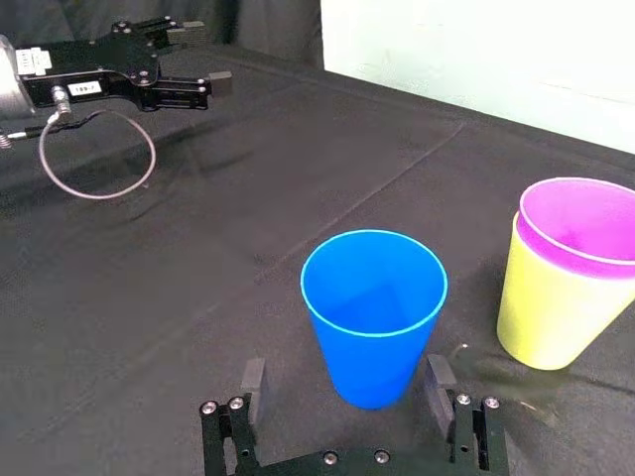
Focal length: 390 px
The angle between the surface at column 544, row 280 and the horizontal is 83 degrees.
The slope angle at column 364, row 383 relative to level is 83 degrees.
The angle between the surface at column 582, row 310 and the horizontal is 83 degrees.
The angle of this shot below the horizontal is 41 degrees.
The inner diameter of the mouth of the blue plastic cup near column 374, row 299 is 6.1 cm.
